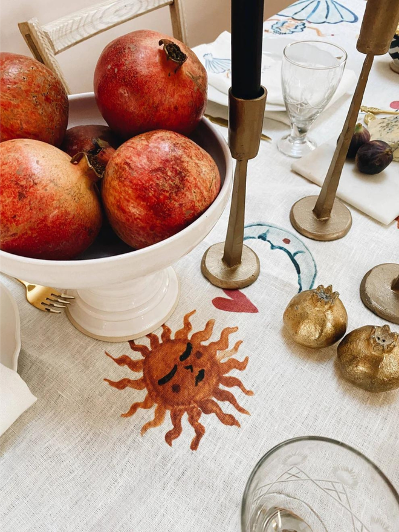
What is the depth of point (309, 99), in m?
0.54
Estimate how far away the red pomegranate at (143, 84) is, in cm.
32.8
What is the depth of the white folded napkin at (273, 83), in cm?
67.0
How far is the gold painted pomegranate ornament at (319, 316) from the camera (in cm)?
35.9
